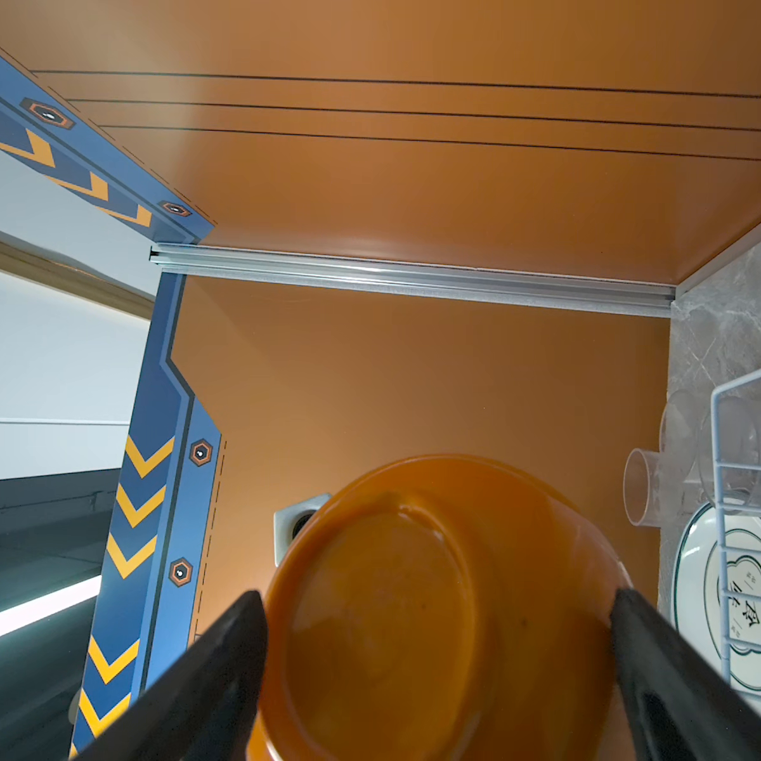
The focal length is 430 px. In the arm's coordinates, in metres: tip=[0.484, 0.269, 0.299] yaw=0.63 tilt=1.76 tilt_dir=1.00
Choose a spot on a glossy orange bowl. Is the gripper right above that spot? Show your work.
Glossy orange bowl: at (446, 582)
Spot straight below the gripper: (433, 612)
Error right in the image ≈ 0.003 m
Error up in the image ≈ -0.012 m, after correcting for the viewing angle (in raw pixels, the point is above the landing spot)
Image right, in the arm's axes = (cos(yaw), sin(yaw)) = (cos(0.63), sin(0.63)) = (0.808, 0.589)
Image up, in the arm's axes = (-sin(yaw), cos(yaw)) = (-0.589, 0.808)
Move = error right · image right + error up · image up = 0.003 · (0.808, 0.589) + (-0.012) · (-0.589, 0.808) = (0.009, -0.008) m
New position = tip + move = (0.484, 0.269) + (0.009, -0.008) = (0.493, 0.261) m
Distance to move = √(0.009² + (-0.008)²) = 0.012 m
Lined up (within 0.02 m)? 0.012 < 0.02, so yes
